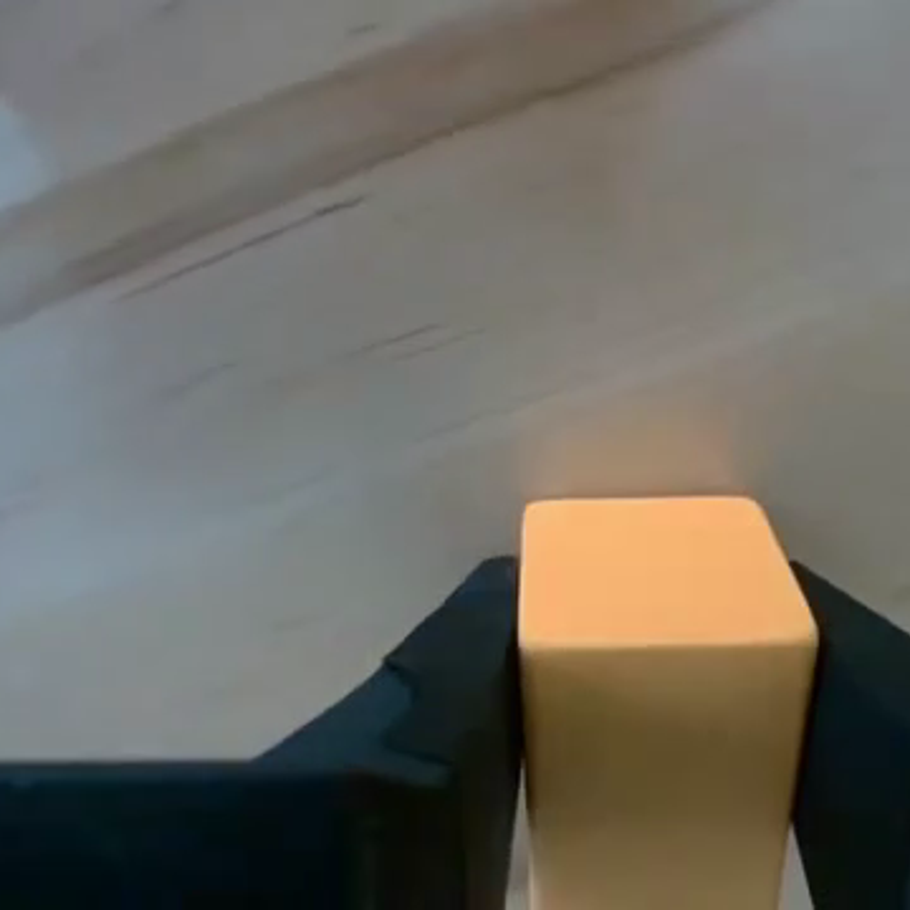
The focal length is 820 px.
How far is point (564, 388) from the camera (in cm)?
9.5
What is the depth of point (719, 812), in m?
0.084
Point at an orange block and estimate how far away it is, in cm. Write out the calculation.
Location: (666, 663)
Opposite edges: (524, 702), (807, 702)
Apparent span = 807 − 524 = 283 px
Physical span ≈ 2.7 cm
Distance = focal length × physical span ÷ apparent span = 820 × 2.7 ÷ 283 = 7.8 cm
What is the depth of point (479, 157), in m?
0.083
